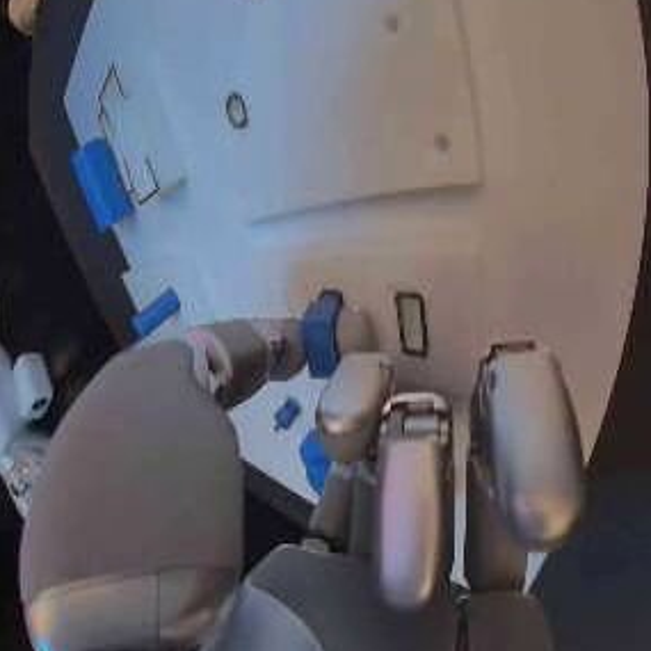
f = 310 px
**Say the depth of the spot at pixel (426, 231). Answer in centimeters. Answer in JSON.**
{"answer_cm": 10.8}

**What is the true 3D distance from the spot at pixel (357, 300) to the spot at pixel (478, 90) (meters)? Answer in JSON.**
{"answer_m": 0.082}

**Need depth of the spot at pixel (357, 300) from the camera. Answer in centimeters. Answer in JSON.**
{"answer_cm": 13.7}

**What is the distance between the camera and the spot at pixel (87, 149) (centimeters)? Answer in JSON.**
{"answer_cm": 20.0}

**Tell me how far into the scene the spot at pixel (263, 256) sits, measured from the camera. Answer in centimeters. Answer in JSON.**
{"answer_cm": 16.5}

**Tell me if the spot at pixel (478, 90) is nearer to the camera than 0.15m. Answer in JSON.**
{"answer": true}

